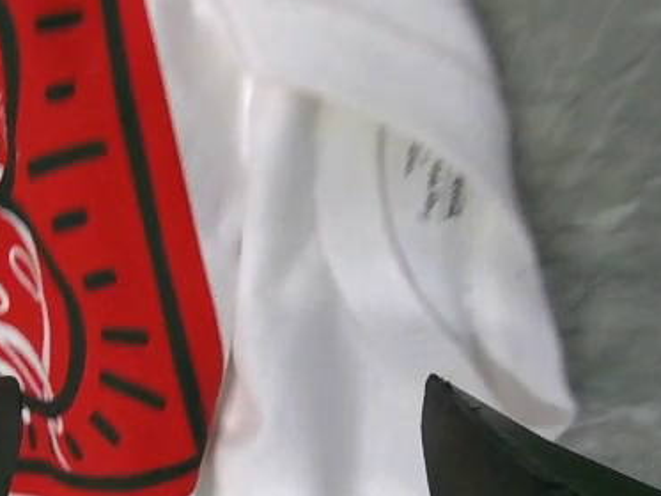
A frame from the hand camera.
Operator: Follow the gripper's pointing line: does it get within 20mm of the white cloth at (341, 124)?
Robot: Nope.
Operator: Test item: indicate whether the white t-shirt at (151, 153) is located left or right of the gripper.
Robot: The answer is left.
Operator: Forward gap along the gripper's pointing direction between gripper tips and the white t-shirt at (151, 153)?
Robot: Around 11.0cm forward.
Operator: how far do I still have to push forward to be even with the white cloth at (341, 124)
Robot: 10.8cm or so.
